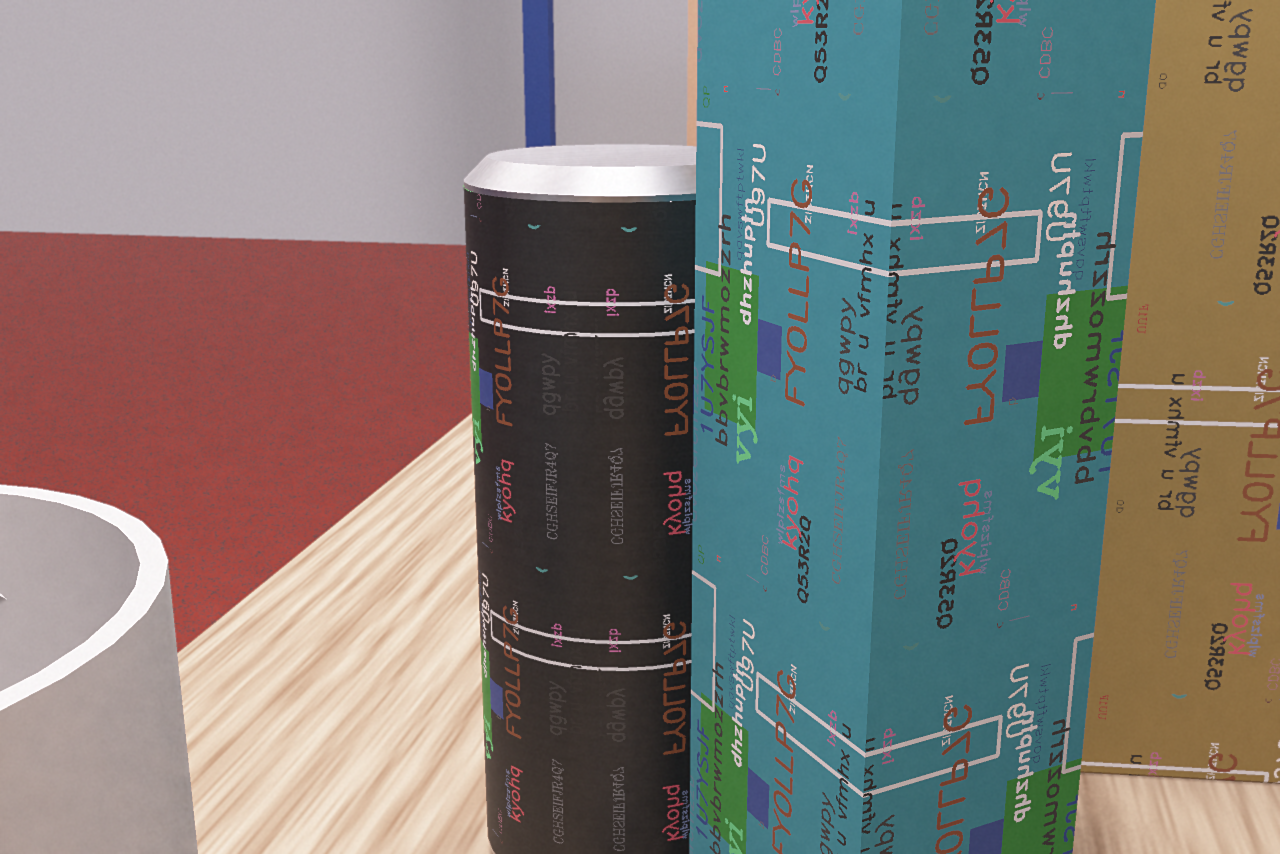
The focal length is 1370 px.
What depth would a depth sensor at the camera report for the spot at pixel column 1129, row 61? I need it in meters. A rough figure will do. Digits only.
0.17
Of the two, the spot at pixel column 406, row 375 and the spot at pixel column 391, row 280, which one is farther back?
spot at pixel column 391, row 280
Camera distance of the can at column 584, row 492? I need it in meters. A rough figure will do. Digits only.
0.22
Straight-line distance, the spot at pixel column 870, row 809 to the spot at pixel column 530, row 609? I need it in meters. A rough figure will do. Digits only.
0.08
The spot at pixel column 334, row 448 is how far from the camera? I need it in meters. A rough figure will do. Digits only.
2.61
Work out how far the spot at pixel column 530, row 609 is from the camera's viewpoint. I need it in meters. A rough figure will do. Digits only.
0.23
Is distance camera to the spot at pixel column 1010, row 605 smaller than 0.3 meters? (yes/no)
Yes
